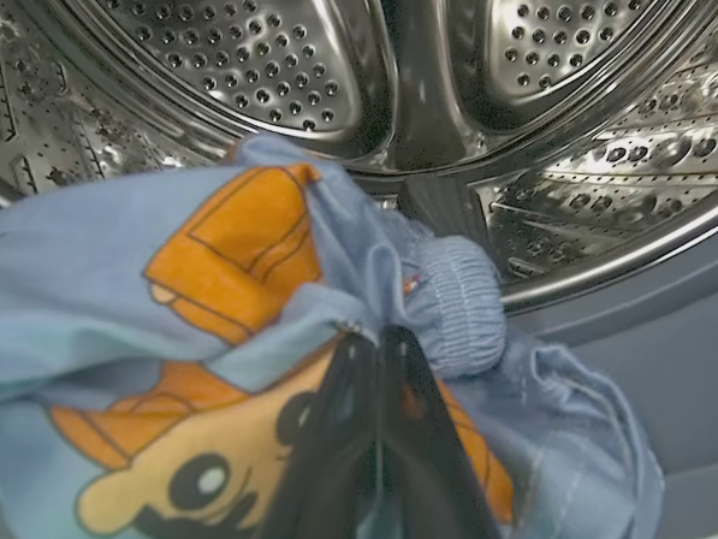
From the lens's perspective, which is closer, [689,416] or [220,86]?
[689,416]

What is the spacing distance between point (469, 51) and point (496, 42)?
2.2 cm

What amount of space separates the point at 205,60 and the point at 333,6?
0.363 feet

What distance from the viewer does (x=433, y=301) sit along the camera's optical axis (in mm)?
129

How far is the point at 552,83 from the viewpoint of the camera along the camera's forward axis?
443 mm

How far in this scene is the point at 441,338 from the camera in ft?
0.423

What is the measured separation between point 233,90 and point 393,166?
13.9 cm

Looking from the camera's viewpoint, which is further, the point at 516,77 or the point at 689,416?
the point at 516,77

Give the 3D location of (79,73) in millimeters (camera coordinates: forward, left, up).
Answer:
(416, 196, 137)

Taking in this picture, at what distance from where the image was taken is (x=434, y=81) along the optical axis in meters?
0.433

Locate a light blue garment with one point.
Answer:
(167, 362)

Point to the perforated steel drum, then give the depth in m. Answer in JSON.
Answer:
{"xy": [300, 3], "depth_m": 0.417}

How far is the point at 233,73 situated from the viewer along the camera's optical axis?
0.458 metres

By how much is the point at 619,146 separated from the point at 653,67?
0.215 feet

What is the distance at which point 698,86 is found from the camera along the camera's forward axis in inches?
14.33

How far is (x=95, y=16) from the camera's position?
43.2cm

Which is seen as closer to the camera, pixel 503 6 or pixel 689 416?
pixel 689 416

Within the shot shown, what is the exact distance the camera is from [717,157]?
32.4 cm

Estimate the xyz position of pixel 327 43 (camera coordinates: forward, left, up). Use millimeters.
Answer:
(434, 24, 168)
